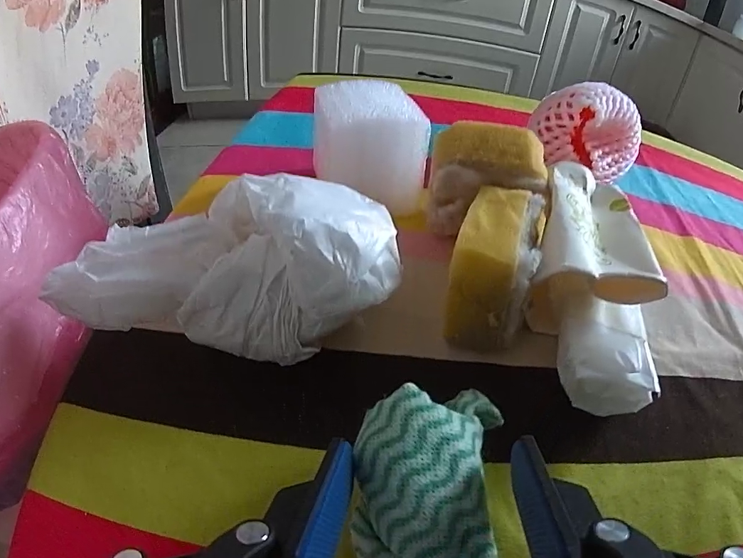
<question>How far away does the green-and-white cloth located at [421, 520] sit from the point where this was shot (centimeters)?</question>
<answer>10.9</answer>
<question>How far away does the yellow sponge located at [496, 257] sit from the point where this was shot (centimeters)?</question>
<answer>15.1</answer>
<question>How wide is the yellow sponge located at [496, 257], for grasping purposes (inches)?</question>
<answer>1.1</answer>
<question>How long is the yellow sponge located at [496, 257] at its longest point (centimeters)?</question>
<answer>7.0</answer>
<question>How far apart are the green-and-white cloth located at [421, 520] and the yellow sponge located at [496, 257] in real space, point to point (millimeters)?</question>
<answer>91</answer>
